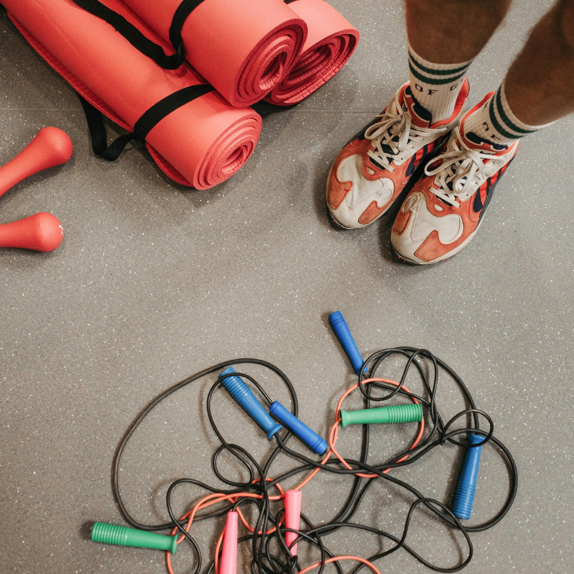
Between the orange sneaker at column 449, row 197 and the white crew sock at column 497, row 122, the one lying at greater depth is the orange sneaker.
The physical width of the blue jump rope handle at column 468, row 480 comes out to 2.6 cm.
Of the orange sneaker at column 449, row 197 and the blue jump rope handle at column 468, row 480, the object with the longer maximum extent is the orange sneaker.
The orange sneaker at column 449, row 197 is roughly 11.5 cm across.
The true length of the green jump rope handle at column 132, row 537, not its pixel size, is 12.2 cm.
To fit around the white crew sock at column 497, row 122, the fingers should spread 8.4 cm.
